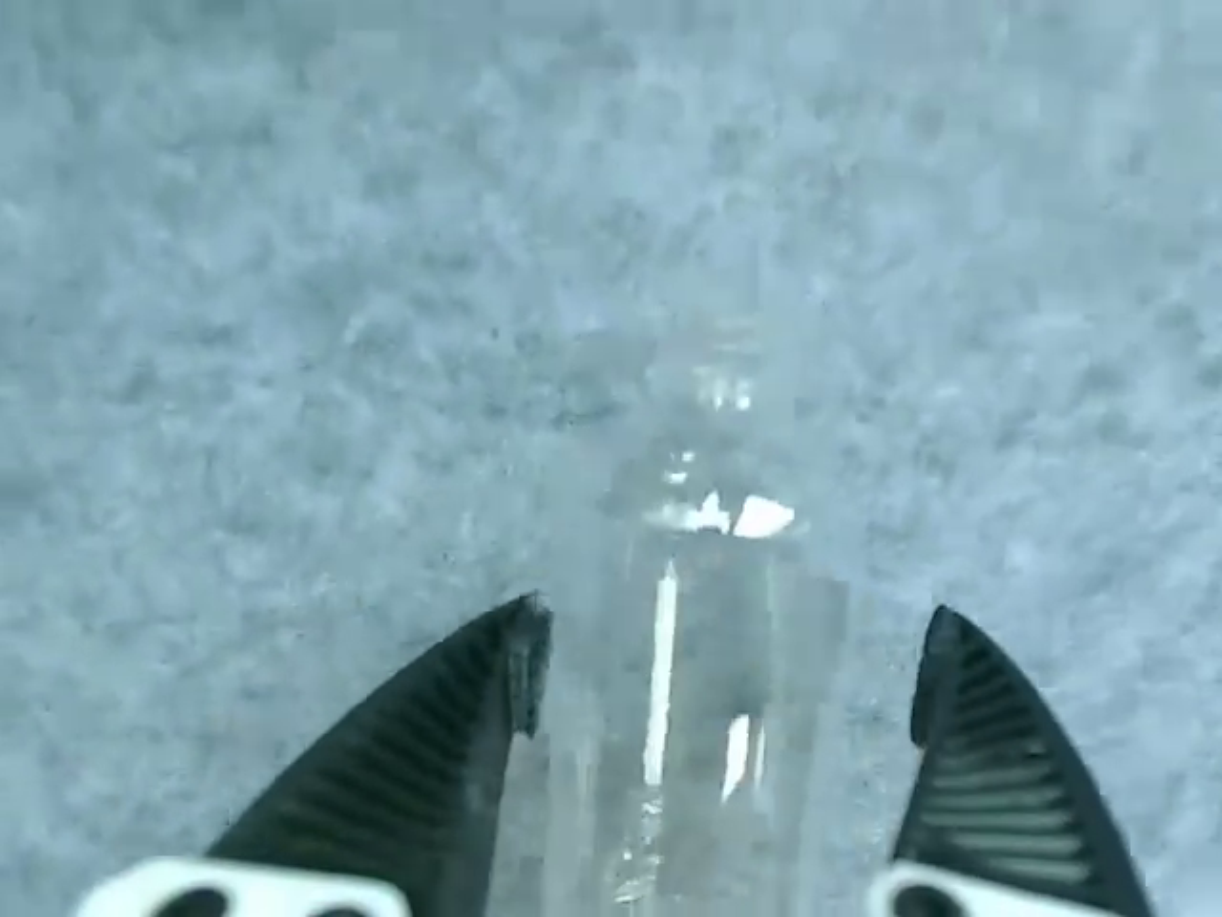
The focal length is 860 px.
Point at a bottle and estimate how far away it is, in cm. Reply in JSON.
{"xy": [684, 736], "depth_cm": 15.1}
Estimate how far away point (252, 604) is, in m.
0.141
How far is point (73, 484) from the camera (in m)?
0.135
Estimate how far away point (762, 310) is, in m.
0.129
